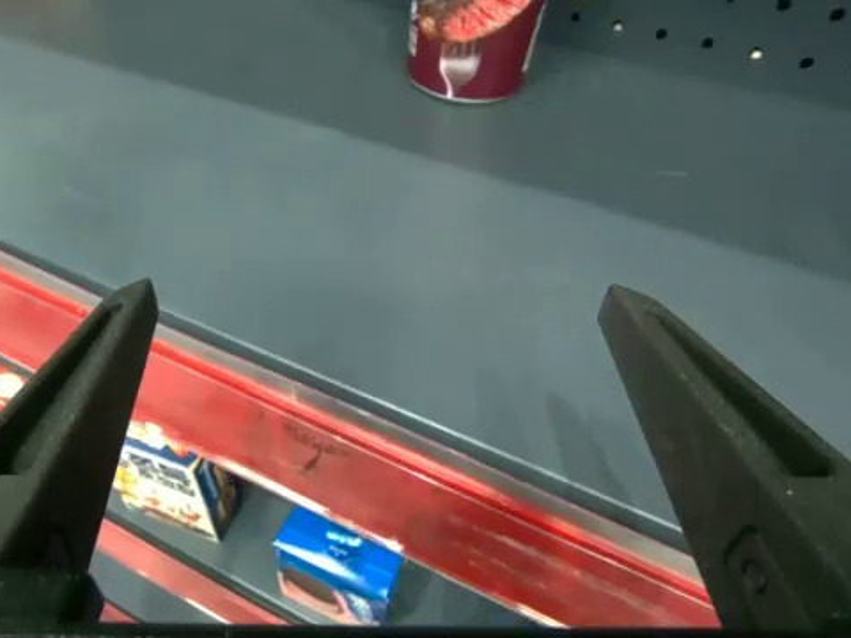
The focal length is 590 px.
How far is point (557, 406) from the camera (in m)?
0.169
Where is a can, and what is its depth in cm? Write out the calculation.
Location: (472, 38)
Endpoints: (410, 51), (532, 51)
Span in the image = 532 - 410 = 122 px
Real span ≈ 5.9 cm
Depth = focal length · real span / span in the image = 590 · 5.9 / 122 = 28.5 cm
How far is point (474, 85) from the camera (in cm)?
28.0
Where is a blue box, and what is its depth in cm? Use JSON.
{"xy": [337, 569], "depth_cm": 46.6}
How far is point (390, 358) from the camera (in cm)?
18.0
